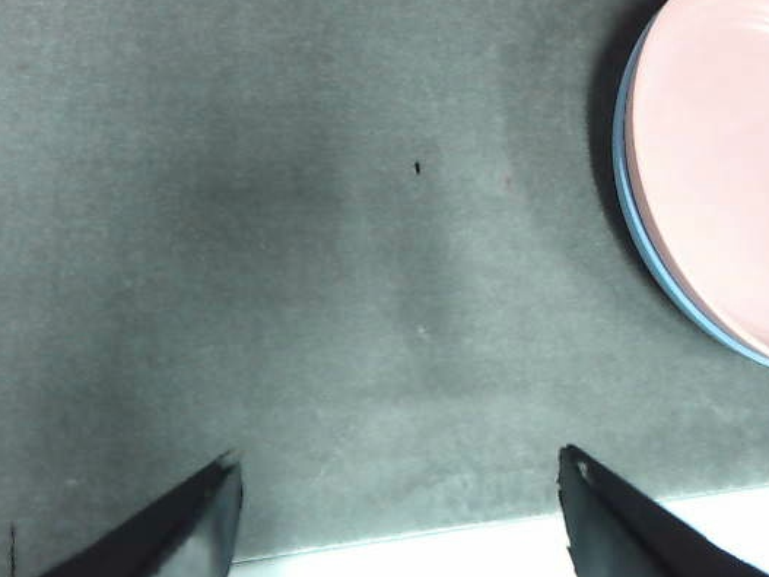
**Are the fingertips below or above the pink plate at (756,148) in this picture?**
below

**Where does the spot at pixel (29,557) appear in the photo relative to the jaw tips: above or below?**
below

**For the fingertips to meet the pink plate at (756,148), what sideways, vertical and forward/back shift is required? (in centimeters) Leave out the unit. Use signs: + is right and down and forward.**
(17.5, -3.1, 23.3)

